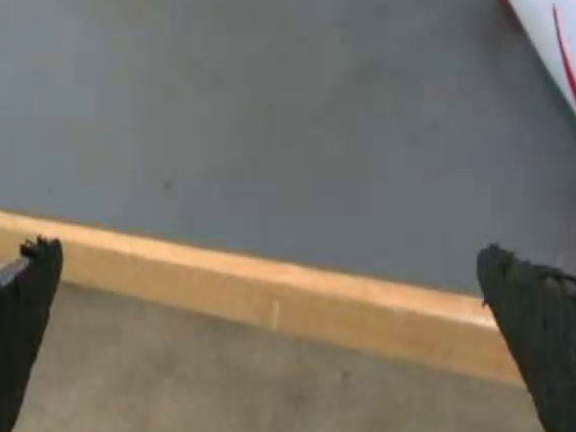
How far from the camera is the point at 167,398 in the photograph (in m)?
1.095

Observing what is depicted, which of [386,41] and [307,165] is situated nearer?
[307,165]

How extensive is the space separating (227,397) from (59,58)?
2.728ft

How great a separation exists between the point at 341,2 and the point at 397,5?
0.043 m

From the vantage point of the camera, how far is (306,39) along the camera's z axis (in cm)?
37.6

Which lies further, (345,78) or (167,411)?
(167,411)

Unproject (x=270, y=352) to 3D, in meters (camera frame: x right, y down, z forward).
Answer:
(-0.042, 0.241, 1.172)

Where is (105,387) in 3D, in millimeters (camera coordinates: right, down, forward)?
(-423, 299, 1112)

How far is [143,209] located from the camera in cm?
26.7

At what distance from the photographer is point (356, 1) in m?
0.412

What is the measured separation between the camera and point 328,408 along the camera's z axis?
1088 millimetres

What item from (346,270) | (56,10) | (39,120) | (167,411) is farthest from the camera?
(167,411)

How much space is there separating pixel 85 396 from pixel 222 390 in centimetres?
31.9

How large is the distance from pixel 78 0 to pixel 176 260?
0.911ft

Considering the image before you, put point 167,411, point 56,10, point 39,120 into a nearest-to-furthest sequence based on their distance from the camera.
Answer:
point 39,120, point 56,10, point 167,411

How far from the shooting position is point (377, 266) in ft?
0.793

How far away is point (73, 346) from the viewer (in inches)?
46.57

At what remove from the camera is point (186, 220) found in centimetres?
26.2

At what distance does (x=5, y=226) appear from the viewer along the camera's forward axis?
26.4cm

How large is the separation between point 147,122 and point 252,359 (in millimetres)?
893

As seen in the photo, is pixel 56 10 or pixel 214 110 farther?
pixel 56 10

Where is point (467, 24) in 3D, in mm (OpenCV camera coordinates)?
(126, -102, 382)

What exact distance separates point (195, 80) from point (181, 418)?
844 mm
